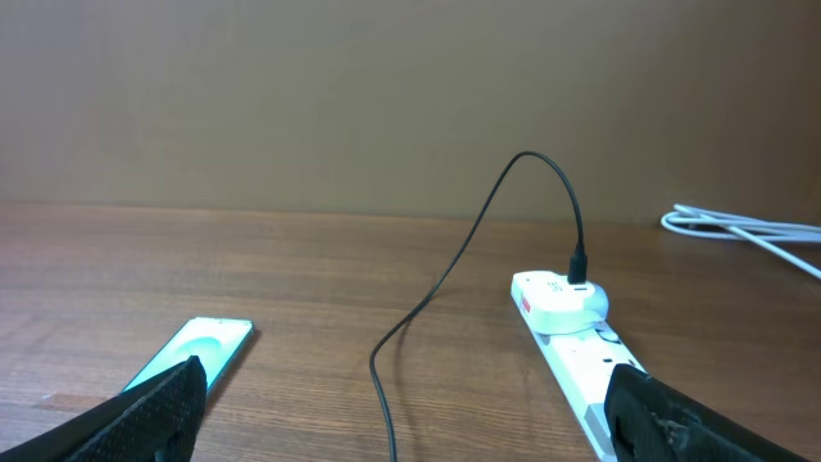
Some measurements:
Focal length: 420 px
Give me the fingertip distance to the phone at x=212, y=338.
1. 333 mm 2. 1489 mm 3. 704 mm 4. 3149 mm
1. 333 mm
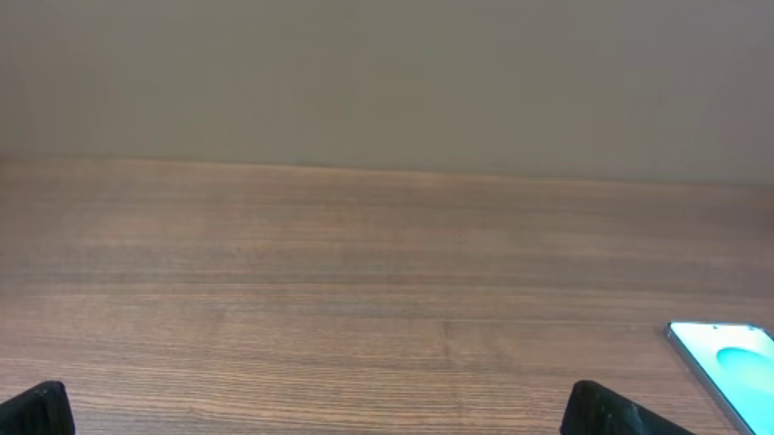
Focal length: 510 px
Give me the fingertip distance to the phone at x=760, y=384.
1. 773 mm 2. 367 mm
2. 367 mm
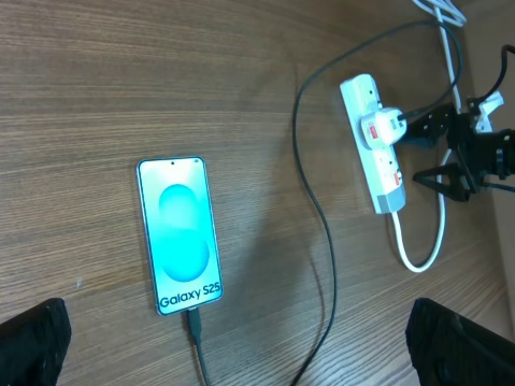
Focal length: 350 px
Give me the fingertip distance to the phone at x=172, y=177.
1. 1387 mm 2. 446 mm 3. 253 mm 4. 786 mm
3. 253 mm
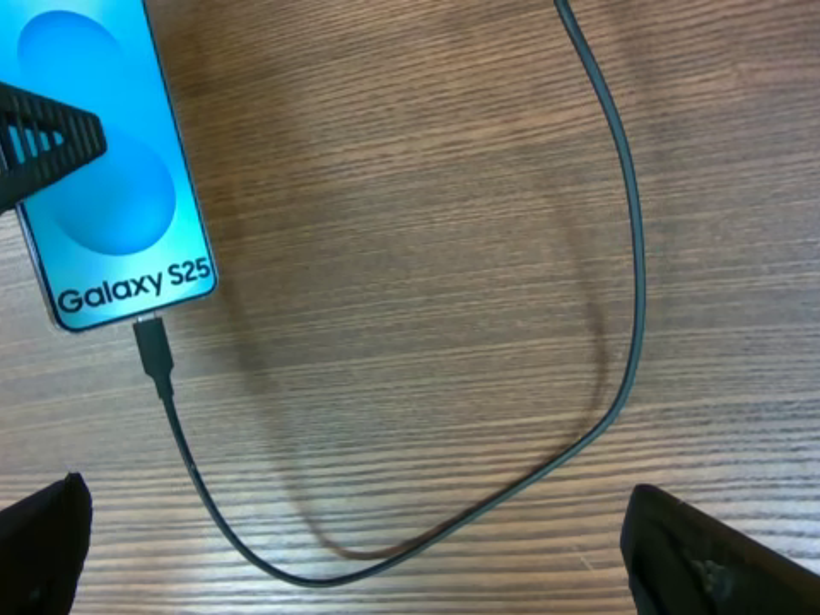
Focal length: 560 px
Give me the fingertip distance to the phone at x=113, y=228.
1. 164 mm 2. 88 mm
1. 164 mm
